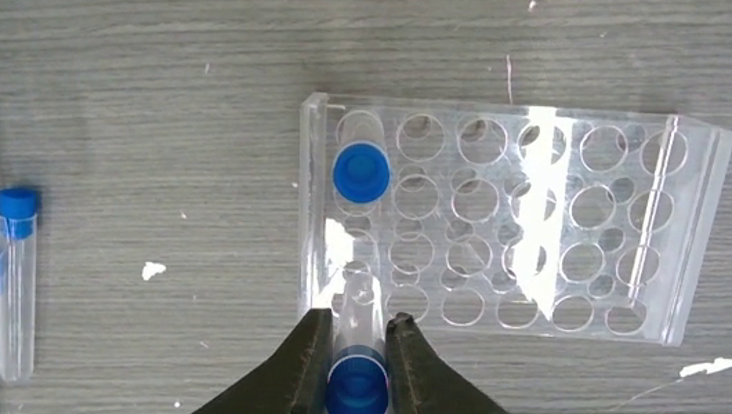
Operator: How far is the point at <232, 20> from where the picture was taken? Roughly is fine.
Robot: 21 centimetres
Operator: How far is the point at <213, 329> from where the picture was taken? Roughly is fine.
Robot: 24 centimetres
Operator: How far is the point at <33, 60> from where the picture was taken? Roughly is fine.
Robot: 21 centimetres
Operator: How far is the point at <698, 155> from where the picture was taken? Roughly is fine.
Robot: 22 centimetres
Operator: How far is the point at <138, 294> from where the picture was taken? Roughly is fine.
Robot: 24 centimetres
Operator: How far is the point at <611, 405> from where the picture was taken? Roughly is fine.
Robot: 25 centimetres
